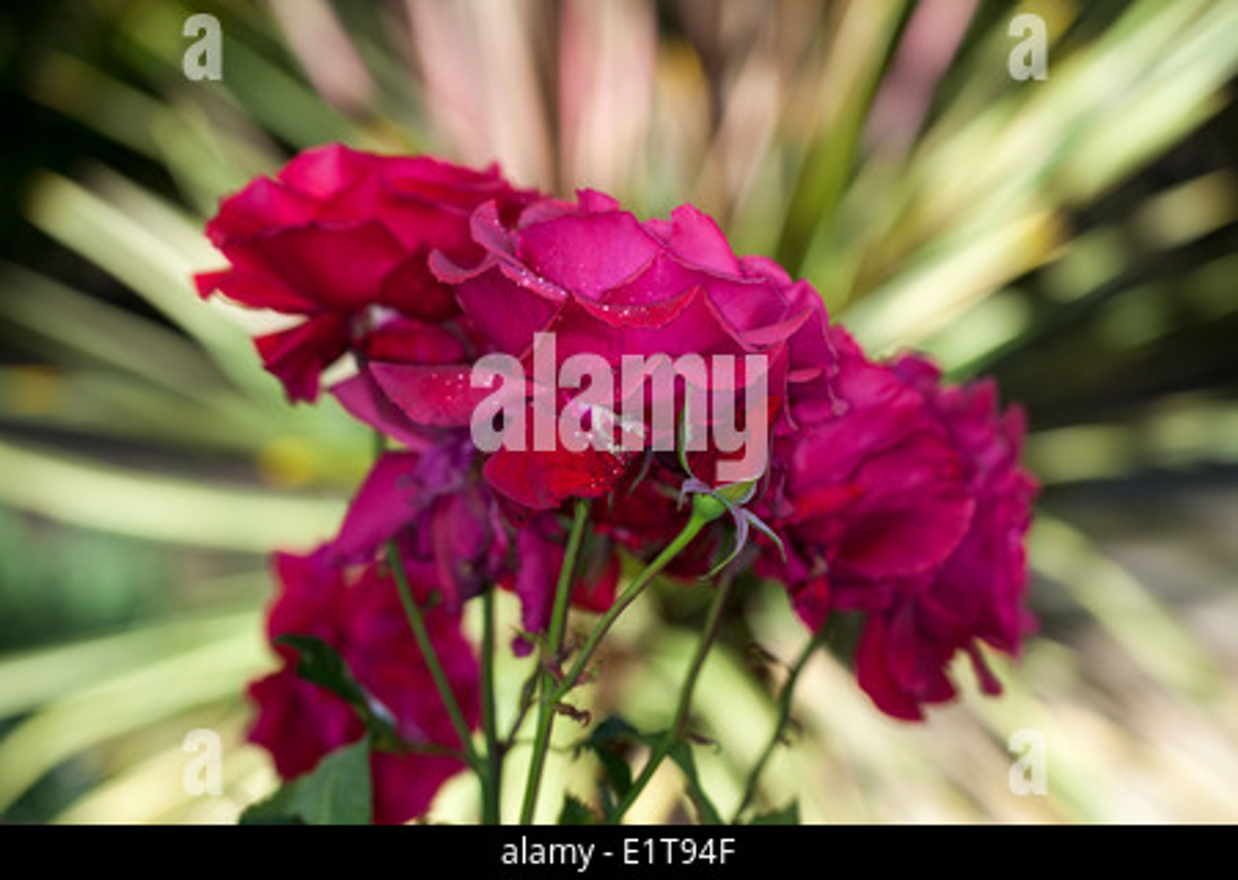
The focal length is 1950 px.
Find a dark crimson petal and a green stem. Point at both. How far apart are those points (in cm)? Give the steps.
Dark crimson petal: at (326, 259), depth: about 42.3 cm
Green stem: at (554, 658), depth: about 38.5 cm
Gap in the image plane: about 9.7 cm
Depth gap = 42.3 - 38.5 = 3.8 cm
Distance = sqrt(gap in the image plane^2 + depth gap^2) = sqrt(9.7^2 + 3.8^2) = 10.4 cm
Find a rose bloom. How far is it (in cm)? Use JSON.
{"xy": [609, 323], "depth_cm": 35.8}
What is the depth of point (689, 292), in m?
0.36
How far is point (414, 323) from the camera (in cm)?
42.6
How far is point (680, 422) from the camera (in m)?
0.37
